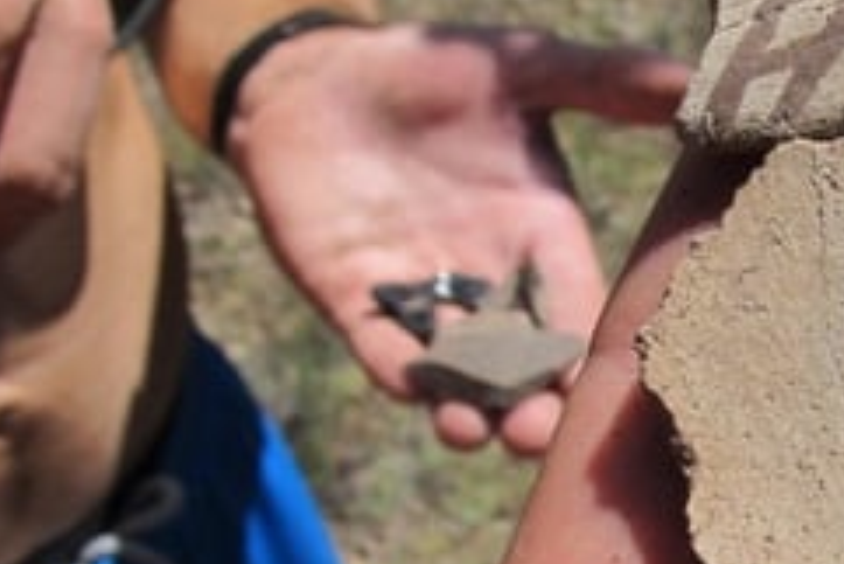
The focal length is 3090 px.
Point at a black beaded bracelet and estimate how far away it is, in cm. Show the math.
Position in the image: (253, 57)
Endpoints: (204, 127), (344, 12)
Size in pixels = √((344 - 204)² + (127 - 12)²) = 181 px
True size ≈ 5.5 cm
Distance from the camera = focal length × true size / size in pixels = 3090 × 5.5 / 181 = 93.9 cm
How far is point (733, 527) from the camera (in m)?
0.72
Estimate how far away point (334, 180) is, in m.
0.92
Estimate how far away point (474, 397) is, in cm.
87.0
